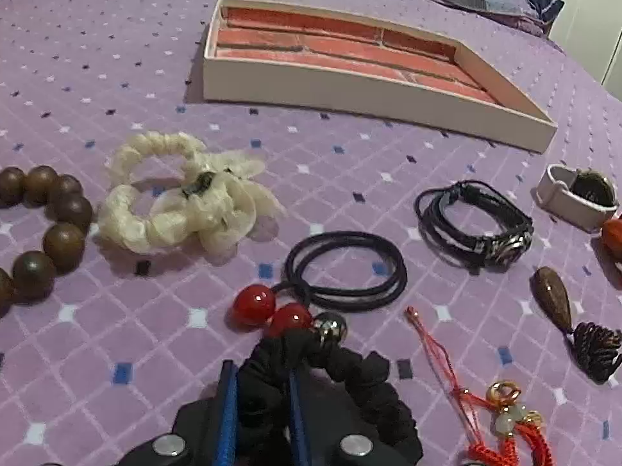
<question>Would a finger opening of 36 millimetres be too small for the cream scrunchie near (218, 203)? Write 1 for yes and 0 for no.</question>
<answer>1</answer>
<question>To reach the black scrunchie near (275, 356), which vertical direction in the picture must the cream scrunchie near (218, 203) travel?</question>
<answer>Down.</answer>
<question>Which horizontal direction does the cream scrunchie near (218, 203) take toward the brown pendant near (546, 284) in this image, right or left?</question>
<answer>Right.</answer>
<question>quick one: in the image, would the cream scrunchie near (218, 203) go down or up to get to the brown pendant?</question>
<answer>Down.</answer>
<question>Which way across the photo must the brown pendant be dragged so that it reaches the black scrunchie near (275, 356)? Answer right or left.</question>
<answer>Left.</answer>
